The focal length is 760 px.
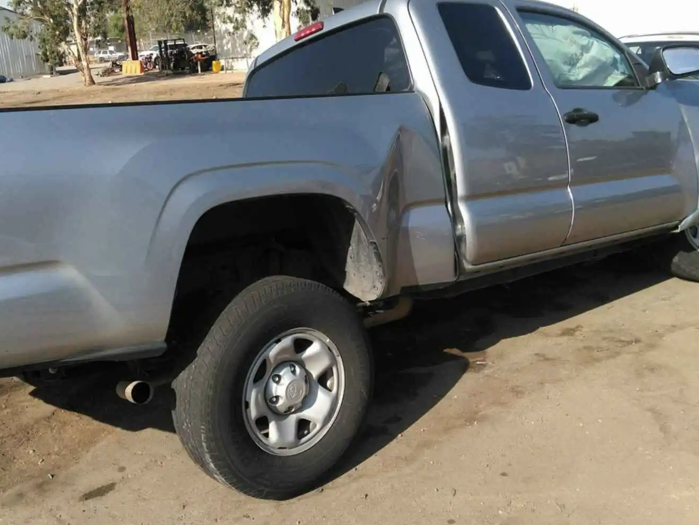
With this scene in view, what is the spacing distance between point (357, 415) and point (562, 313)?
7.43 ft

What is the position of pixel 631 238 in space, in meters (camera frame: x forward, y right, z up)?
(4.49, 1.63, 0.14)

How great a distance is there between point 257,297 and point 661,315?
119 inches

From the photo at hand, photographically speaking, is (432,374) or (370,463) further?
(432,374)

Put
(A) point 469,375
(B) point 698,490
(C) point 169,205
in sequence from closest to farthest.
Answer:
(C) point 169,205
(B) point 698,490
(A) point 469,375

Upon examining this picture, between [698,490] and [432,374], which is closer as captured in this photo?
[698,490]

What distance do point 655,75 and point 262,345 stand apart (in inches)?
120

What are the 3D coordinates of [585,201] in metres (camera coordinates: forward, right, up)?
(4.01, 1.23, 0.32)

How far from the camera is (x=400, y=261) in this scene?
3341 mm

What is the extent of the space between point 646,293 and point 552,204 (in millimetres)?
1815

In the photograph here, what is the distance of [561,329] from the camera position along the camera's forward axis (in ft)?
15.5

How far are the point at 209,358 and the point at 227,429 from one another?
0.28m

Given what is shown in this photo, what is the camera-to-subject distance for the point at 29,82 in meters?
52.1

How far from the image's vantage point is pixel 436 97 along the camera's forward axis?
3422 mm

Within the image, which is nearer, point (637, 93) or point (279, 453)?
point (279, 453)

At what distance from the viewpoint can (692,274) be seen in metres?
5.34

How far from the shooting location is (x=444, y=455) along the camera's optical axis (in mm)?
3354

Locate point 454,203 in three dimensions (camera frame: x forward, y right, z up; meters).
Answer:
(3.48, 0.48, 0.27)

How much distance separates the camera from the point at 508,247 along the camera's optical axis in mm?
3706

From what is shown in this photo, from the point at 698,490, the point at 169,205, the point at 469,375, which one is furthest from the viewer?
the point at 469,375

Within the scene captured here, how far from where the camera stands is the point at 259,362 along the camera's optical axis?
9.54 feet

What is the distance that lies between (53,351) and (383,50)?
2149 mm

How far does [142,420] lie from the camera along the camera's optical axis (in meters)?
3.77
